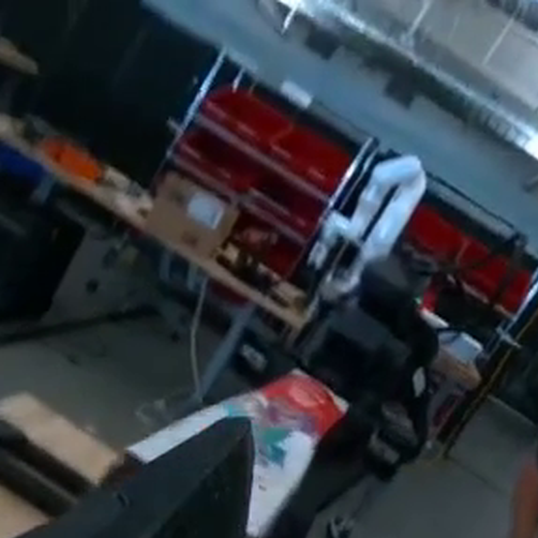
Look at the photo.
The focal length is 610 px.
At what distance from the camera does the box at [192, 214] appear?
~2.7m

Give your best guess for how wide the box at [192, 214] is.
~0.4m

